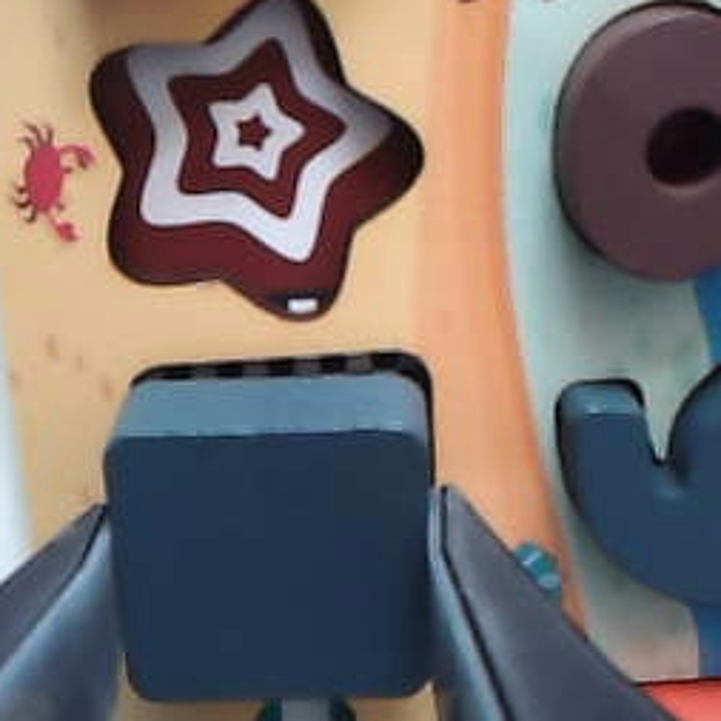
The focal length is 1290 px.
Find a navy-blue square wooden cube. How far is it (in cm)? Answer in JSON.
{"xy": [266, 497], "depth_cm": 11.4}
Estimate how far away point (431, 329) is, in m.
0.144
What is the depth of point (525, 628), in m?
0.087
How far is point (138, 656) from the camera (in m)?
0.119
